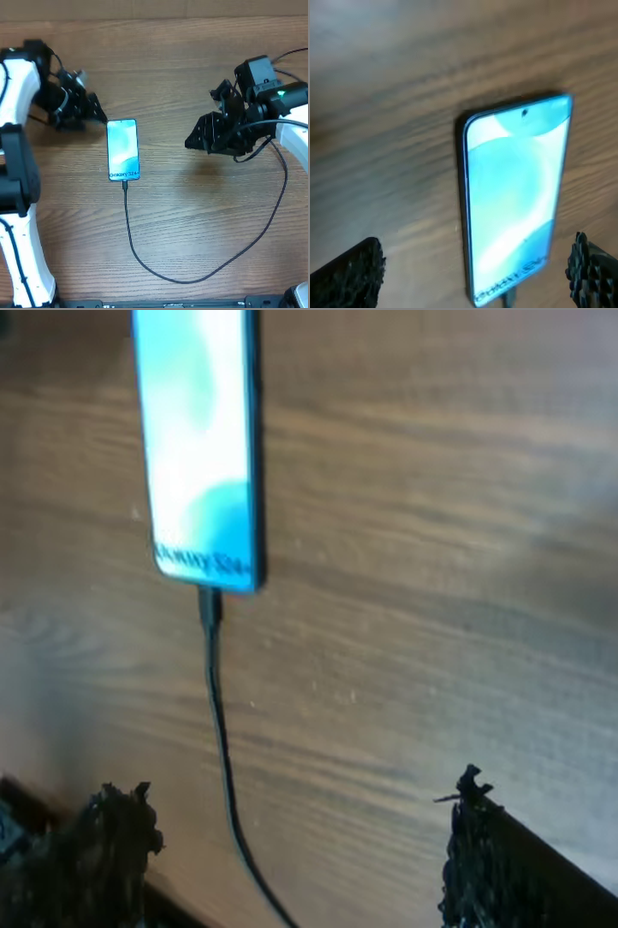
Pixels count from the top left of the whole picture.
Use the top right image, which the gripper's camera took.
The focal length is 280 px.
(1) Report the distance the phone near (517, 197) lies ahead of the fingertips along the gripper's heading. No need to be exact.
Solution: 8 cm
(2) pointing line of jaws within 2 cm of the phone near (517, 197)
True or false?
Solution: false
